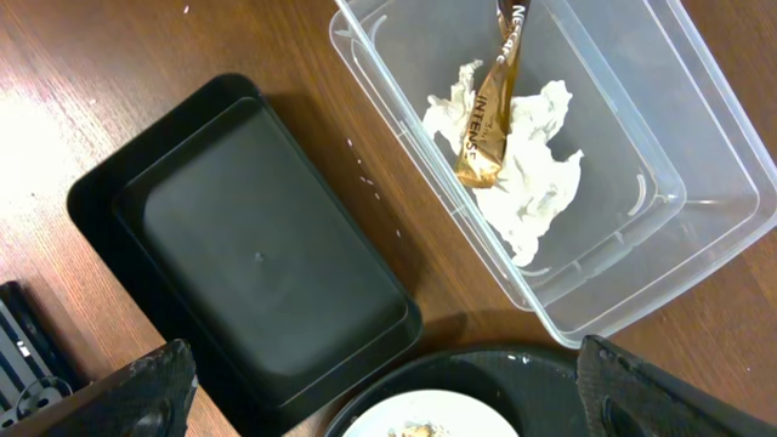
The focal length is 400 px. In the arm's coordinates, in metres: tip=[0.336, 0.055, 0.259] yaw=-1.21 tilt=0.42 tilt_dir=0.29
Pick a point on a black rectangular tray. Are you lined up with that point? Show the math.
Black rectangular tray: at (222, 232)
Where the gripper would land: (379, 245)
Error right in the picture ≈ -0.142 m
Error up in the picture ≈ 0.011 m
Picture right, in the arm's axes = (cos(yaw), sin(yaw)) = (cos(-1.21), sin(-1.21)) = (0.353, -0.936)
Picture up, in the arm's axes = (-sin(yaw), cos(yaw)) = (0.936, 0.353)
Move = error right × picture right + error up × picture up = -0.142 × (0.353, -0.936) + 0.011 × (0.936, 0.353) = (-0.040, 0.137) m
Target = tip + move = (0.336, 0.055) + (-0.040, 0.137) = (0.296, 0.192) m
Distance to move = √((-0.040)² + 0.137²) = 0.143 m
Lined up (within 0.02 m)? 0.143 ≥ 0.02, so no
